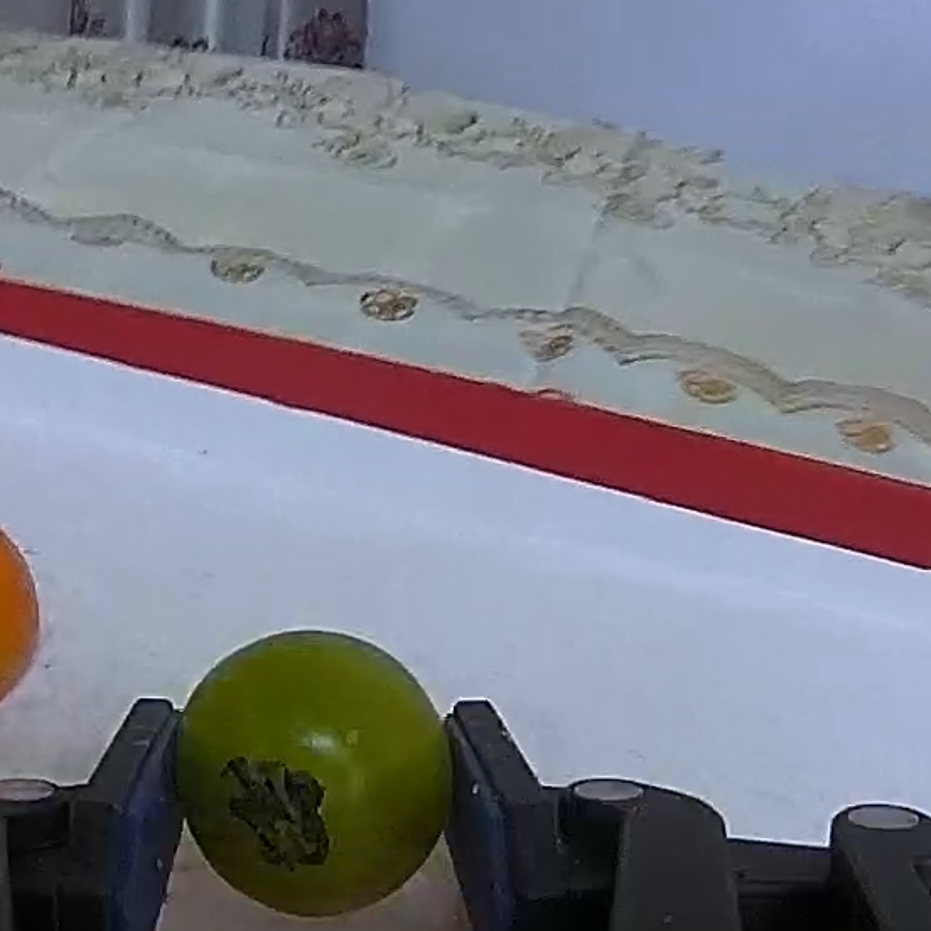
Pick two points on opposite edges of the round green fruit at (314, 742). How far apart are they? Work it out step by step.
Physical size ≈ 3.1 cm
Edges: (314, 631), (314, 918)
Size in pixels = 918 - 631 = 287 px
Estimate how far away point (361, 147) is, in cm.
53.6
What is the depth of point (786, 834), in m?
0.221
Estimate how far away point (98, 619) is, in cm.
25.8
